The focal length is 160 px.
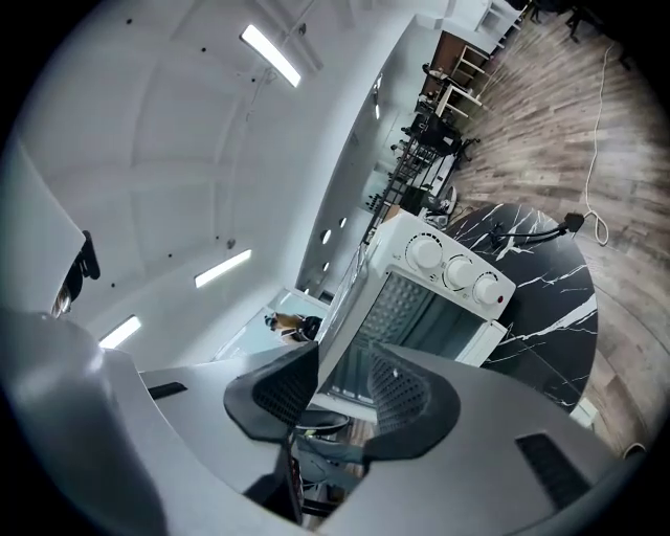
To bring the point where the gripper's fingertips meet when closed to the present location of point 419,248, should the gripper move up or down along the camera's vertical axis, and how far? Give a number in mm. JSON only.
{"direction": "up", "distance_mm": 77}

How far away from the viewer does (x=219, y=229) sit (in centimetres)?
267.4

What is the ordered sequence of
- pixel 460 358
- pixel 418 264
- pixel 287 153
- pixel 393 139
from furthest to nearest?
pixel 393 139 → pixel 287 153 → pixel 460 358 → pixel 418 264

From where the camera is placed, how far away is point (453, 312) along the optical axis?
30.5 cm

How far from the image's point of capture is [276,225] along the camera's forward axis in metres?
3.760

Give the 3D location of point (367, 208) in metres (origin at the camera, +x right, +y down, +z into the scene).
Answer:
(0.718, -1.620, 4.147)

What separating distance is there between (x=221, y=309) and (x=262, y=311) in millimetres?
979

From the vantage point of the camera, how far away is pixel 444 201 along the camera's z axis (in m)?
2.036

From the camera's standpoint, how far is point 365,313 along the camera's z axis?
234 mm

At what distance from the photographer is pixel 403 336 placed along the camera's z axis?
46.3cm

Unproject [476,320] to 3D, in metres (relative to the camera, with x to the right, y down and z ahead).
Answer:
(0.255, 0.100, 0.237)

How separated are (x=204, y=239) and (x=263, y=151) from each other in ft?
6.654

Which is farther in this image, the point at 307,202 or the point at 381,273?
the point at 307,202

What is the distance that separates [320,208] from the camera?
3444mm

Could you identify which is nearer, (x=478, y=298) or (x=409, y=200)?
(x=478, y=298)

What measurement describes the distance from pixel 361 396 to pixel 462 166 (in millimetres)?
3173

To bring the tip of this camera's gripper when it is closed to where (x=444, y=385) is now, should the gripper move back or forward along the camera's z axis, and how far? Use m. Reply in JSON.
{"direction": "back", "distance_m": 0.056}

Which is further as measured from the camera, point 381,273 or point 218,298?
point 218,298

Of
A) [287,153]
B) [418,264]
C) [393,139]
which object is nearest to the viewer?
[418,264]

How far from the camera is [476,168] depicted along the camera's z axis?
152.1 centimetres

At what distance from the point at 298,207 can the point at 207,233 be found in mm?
2018

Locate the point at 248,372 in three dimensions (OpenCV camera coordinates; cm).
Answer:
(-4.4, 4.9, 6.0)

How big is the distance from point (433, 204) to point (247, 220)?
12.077ft

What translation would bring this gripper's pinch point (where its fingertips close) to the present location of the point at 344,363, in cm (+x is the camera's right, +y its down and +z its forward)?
(1.6, 21.9, 30.4)

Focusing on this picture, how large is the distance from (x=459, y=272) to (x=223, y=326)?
3.844m

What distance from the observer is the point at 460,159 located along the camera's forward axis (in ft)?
6.689

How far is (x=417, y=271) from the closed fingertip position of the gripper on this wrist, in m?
0.155
